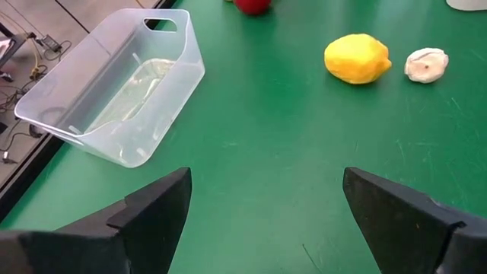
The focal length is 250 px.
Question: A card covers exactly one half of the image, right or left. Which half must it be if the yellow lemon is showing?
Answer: left

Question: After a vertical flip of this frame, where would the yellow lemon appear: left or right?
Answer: right

